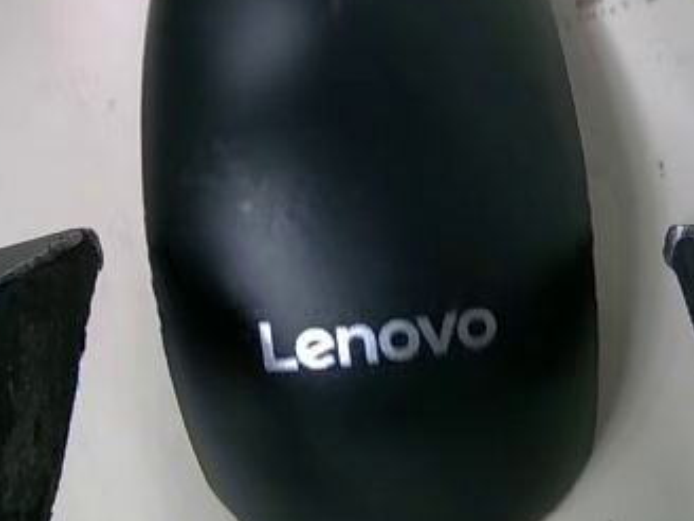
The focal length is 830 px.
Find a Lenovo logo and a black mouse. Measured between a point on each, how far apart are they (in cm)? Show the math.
Lenovo logo: at (320, 350), depth ≈ 9.4 cm
Black mouse: at (369, 217), depth ≈ 9.8 cm
Offset across the image ≈ 1.6 cm
Depth offset = 9.8 - 9.4 = 0.4 cm
Straight-line distance = √(offset across the image² + depth offset²) = √(1.6² + 0.4²) = 1.6 cm
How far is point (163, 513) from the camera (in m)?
0.112
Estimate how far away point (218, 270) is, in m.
0.100
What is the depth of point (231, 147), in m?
0.106
